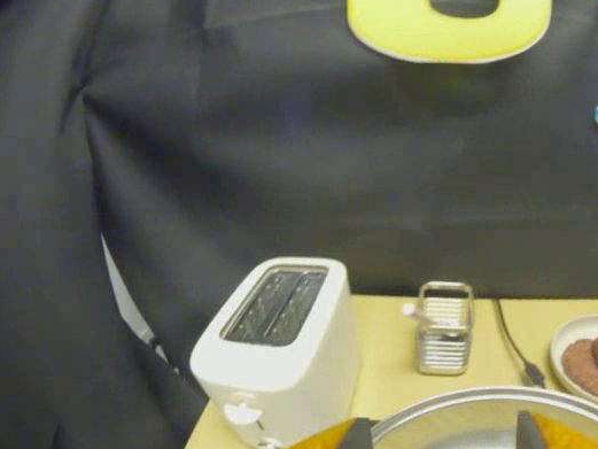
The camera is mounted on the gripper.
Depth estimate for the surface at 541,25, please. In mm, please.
The camera is 374 mm from the surface at 541,25.

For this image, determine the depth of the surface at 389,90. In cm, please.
I'd say 47.9 cm.

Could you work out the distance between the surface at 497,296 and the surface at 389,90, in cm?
It comes to 44.0 cm.

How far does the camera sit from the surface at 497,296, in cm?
It's about 58.4 cm away.

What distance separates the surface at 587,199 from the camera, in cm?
45.0 cm or so.

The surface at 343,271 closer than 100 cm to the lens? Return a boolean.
True

